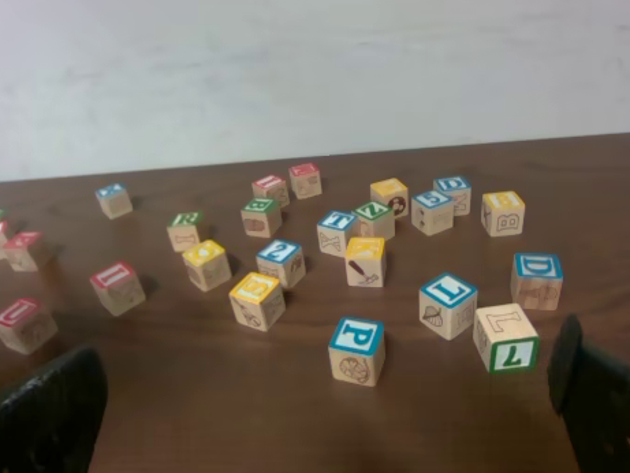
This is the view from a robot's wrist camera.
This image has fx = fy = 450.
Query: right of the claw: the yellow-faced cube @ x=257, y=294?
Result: No
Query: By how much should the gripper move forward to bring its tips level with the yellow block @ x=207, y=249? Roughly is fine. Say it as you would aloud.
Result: Twenty-eight centimetres
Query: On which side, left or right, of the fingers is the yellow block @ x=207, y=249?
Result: Left
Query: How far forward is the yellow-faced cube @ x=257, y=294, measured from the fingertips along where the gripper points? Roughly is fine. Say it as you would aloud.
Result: Twenty-one centimetres
